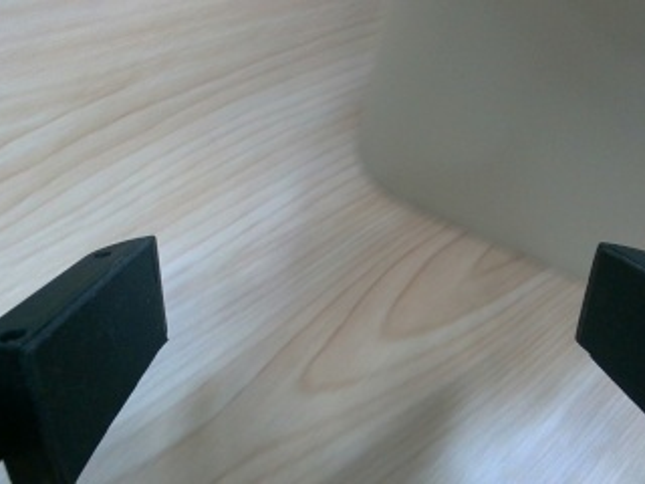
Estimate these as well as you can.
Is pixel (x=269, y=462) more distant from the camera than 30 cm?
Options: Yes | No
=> No
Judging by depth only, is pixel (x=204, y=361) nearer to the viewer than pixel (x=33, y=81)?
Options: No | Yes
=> Yes
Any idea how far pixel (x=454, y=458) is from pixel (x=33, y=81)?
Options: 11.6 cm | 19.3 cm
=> 19.3 cm
